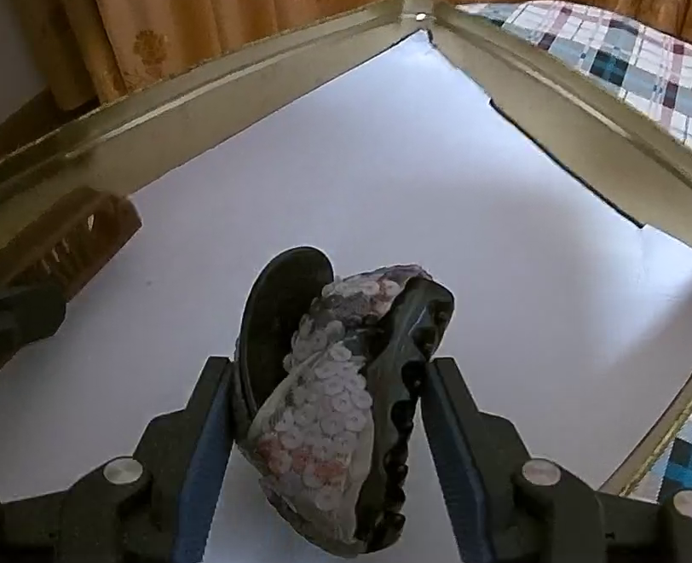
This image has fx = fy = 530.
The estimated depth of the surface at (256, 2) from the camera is 69.5 cm.
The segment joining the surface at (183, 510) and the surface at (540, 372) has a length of 12.1 cm.
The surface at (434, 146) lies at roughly 21.2 cm from the camera.
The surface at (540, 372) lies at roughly 15.7 cm from the camera.
